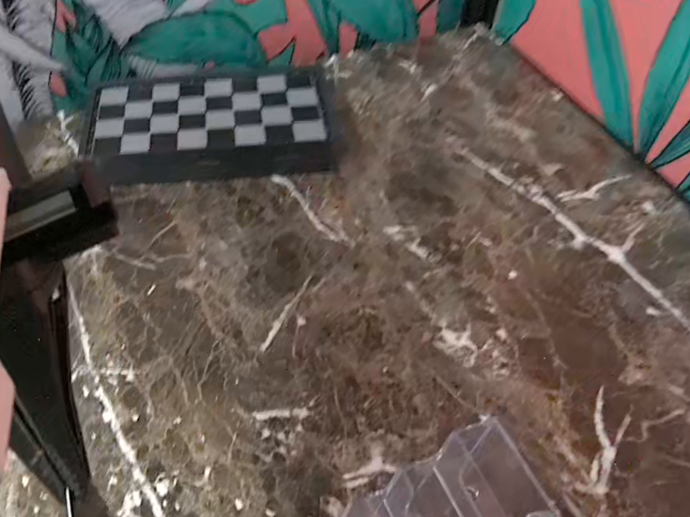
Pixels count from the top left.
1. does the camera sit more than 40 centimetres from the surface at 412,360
Yes
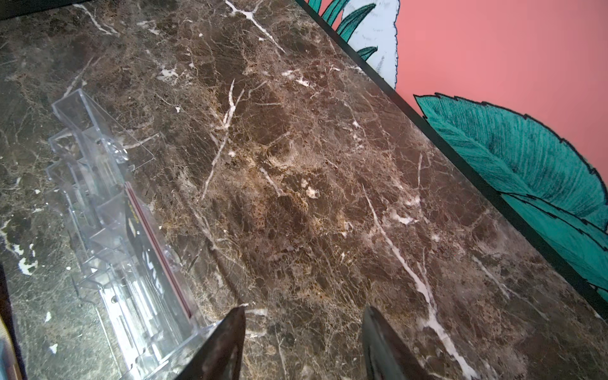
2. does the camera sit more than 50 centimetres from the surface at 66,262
No
